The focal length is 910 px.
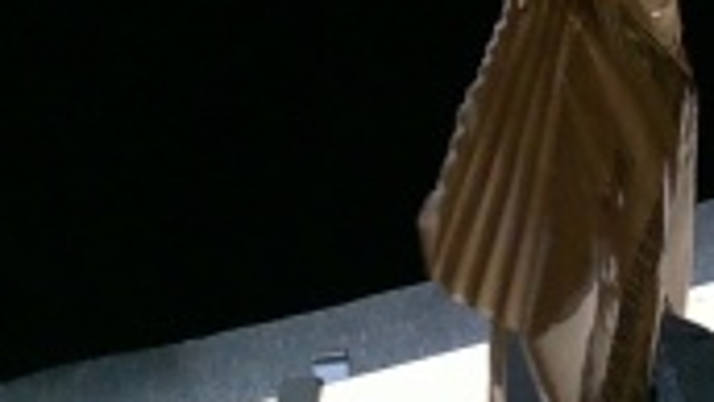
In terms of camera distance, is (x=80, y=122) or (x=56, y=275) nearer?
(x=80, y=122)

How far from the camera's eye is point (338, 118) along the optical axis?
1.095 m

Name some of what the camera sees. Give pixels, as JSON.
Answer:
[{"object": "pouch", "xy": [579, 209]}]

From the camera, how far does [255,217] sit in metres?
1.182

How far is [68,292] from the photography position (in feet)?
4.118

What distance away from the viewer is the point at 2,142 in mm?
1122

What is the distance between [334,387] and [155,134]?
0.710 m

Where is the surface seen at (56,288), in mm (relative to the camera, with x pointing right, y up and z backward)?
(-385, -118, -1252)

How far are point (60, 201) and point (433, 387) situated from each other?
2.746ft

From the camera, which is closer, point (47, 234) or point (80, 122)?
point (80, 122)

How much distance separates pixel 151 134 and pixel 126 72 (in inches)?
3.09

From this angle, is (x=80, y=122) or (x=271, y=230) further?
(x=271, y=230)

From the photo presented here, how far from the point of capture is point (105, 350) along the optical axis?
4.311 feet

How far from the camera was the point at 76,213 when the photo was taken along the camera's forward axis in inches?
46.40

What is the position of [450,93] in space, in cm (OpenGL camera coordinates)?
(11.2, 12.4, -107.2)

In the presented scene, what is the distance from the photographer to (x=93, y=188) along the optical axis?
45.49 inches

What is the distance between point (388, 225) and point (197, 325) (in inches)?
12.31

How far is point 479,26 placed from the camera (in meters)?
1.024
